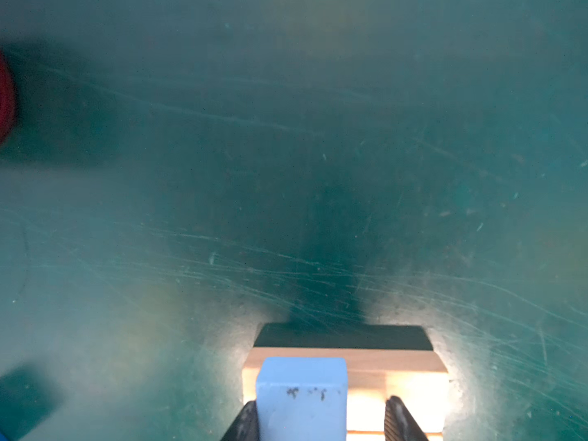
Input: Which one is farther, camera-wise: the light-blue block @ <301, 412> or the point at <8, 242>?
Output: Looks like the point at <8, 242>.
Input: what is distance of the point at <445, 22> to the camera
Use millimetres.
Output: Maybe 91 millimetres.
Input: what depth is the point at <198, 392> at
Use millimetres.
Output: Close to 118 millimetres.
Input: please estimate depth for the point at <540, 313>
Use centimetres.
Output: 9 centimetres or so.
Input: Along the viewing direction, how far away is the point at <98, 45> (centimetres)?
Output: Somewhere near 11 centimetres.
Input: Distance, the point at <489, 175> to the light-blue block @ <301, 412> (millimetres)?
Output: Close to 98 millimetres.
